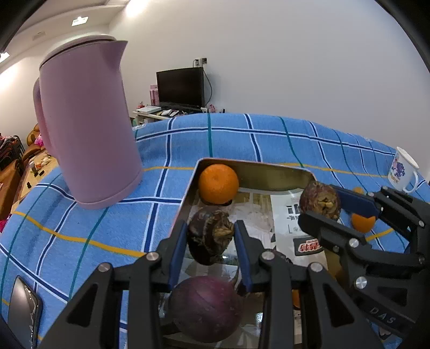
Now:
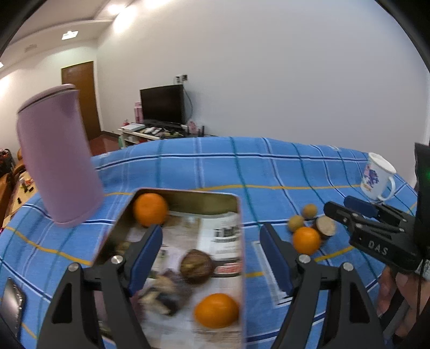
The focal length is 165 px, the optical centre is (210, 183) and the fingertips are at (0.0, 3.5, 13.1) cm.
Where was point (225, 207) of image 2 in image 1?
[294, 183]
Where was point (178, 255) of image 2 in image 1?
[258, 234]
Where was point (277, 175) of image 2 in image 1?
[325, 158]
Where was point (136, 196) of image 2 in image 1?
[201, 168]
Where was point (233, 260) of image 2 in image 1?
[311, 236]
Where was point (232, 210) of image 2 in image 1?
[301, 186]
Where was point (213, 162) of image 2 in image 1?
[267, 139]
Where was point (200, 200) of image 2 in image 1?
[266, 175]
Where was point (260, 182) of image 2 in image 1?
[312, 162]
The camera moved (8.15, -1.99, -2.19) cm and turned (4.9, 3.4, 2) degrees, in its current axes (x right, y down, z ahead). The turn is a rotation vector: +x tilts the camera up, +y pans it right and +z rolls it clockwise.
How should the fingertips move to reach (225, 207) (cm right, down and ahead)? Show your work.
Match in image 1: (294, 183)
Lens distortion: too large to triangulate
Estimated depth ≈ 23.0 cm
Right of the camera = (x - centre x) * depth / focal length = (225 - 210) * 23.0 / 165 = 2.1 cm
Down from the camera = (y - centre y) * depth / focal length = (207 - 183) * 23.0 / 165 = 3.3 cm
Offset = (right, down, depth) - fingertips = (2.1, 3.3, 23.0) - (0.0, 3.5, 13.1) = (2.1, -0.2, 9.9) cm
Would the fingertips close on that exact spot? no
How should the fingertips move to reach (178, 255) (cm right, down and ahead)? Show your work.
Match in image 1: (258, 234)
Lens distortion: too large to triangulate
Estimated depth ≈ 18.6 cm
Right of the camera ≈ -3.9 cm
Down from the camera ≈ 8.8 cm
Offset = (right, down, depth) - fingertips = (-3.9, 8.8, 18.6) - (0.0, 3.5, 13.1) = (-3.9, 5.3, 5.5) cm
Would the fingertips close on that exact spot? no
